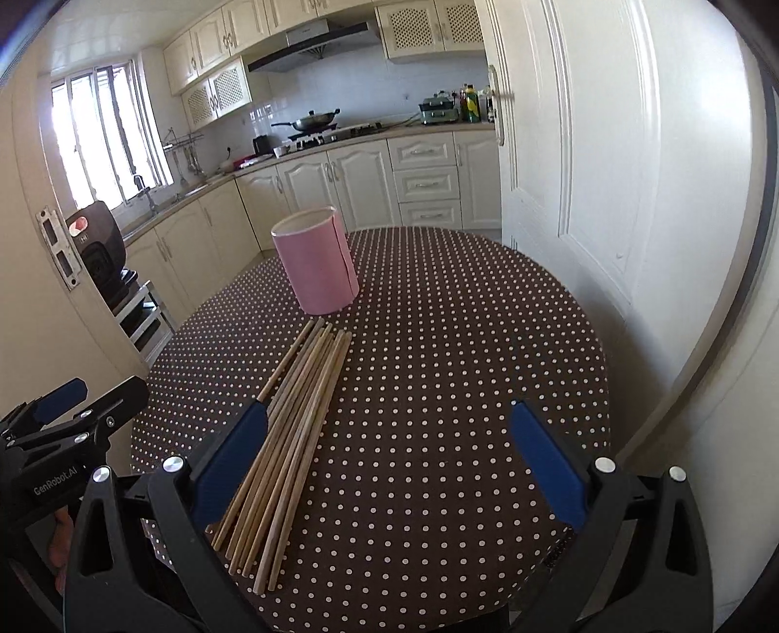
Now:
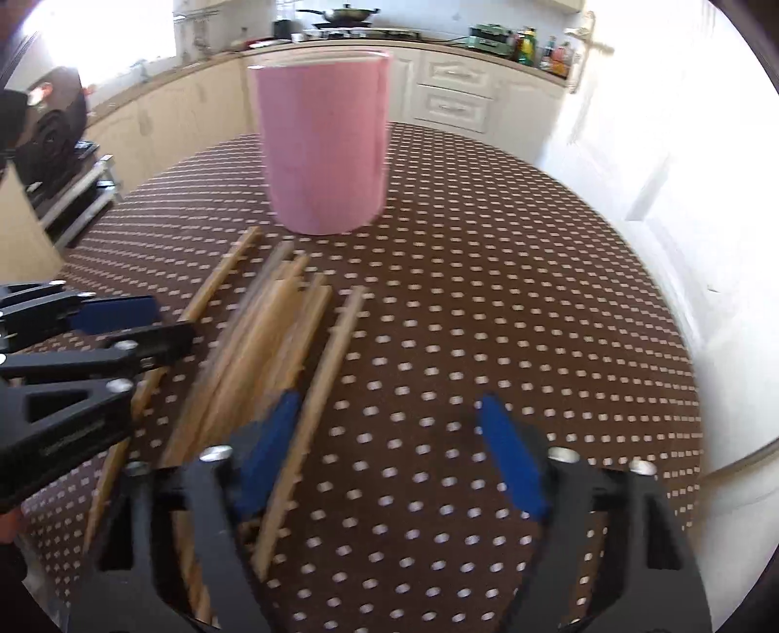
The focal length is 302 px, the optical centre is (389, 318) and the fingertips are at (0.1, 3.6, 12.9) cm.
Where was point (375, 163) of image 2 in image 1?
[347, 274]
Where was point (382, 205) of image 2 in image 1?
[360, 291]
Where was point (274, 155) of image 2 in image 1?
[294, 278]
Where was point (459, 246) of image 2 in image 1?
[422, 304]
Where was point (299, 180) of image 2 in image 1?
[310, 289]
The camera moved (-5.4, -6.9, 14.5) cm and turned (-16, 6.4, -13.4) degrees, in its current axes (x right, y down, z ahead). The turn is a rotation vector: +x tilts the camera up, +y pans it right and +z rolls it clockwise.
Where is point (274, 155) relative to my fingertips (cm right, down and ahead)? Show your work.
Same point in image 1: (294, 278)
Lens distortion: too large to triangulate
Depth by eye ≈ 13.9 cm
Right of the camera ≈ -6.3 cm
Down from the camera ≈ -8.9 cm
From the fingertips = (right, down, depth) − fingertips = (-6.3, -8.9, 13.9) − (0.1, 3.6, 12.9) = (-6.4, -12.5, 1.0) cm
Between the fingers? no
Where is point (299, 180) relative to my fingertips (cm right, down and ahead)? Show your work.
Same point in image 1: (310, 289)
Lens distortion: too large to triangulate
Depth by eye ≈ 14.6 cm
Right of the camera ≈ -4.8 cm
Down from the camera ≈ -7.4 cm
From the fingertips = (right, down, depth) − fingertips = (-4.8, -7.4, 14.6) − (0.1, 3.6, 12.9) = (-4.9, -11.0, 1.7) cm
Between the fingers? no
